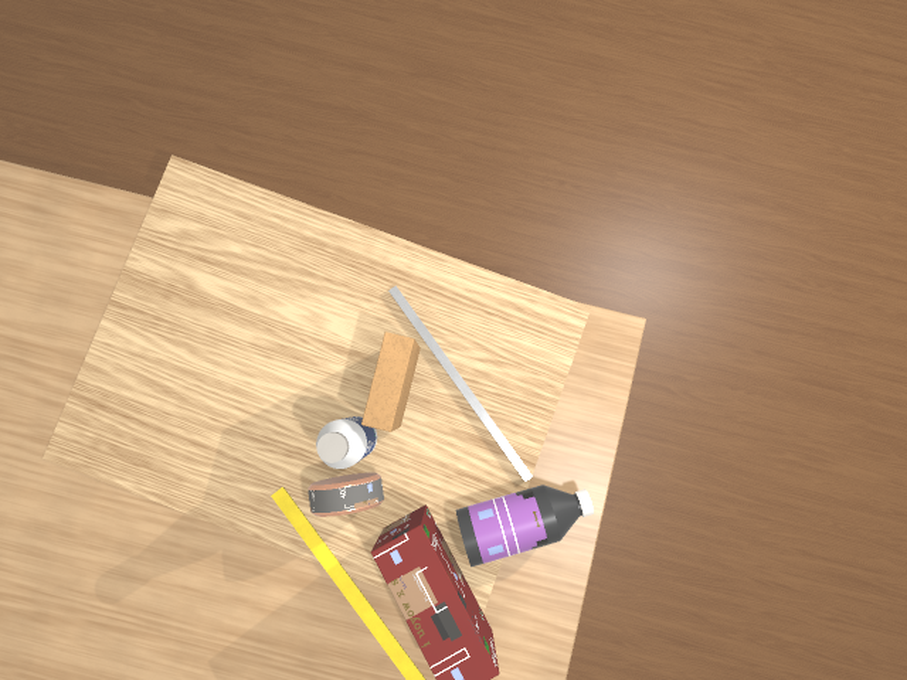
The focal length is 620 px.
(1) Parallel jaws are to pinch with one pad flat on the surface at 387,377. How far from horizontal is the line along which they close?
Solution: 90°
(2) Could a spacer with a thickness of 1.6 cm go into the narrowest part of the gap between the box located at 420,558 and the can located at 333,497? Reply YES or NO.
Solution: YES
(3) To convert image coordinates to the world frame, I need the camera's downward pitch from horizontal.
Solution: 85°
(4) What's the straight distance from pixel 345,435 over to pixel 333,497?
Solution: 9.0 cm
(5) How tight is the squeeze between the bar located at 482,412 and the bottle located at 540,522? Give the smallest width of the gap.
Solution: 1.2 cm
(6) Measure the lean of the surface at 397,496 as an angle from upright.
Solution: 90°
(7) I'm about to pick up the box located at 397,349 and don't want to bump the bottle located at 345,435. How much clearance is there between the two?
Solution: 0.6 cm
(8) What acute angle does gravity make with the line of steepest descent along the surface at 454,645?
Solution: 90°
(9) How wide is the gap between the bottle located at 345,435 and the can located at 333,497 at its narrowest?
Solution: 1.7 cm
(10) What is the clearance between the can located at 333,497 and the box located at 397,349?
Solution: 5.7 cm
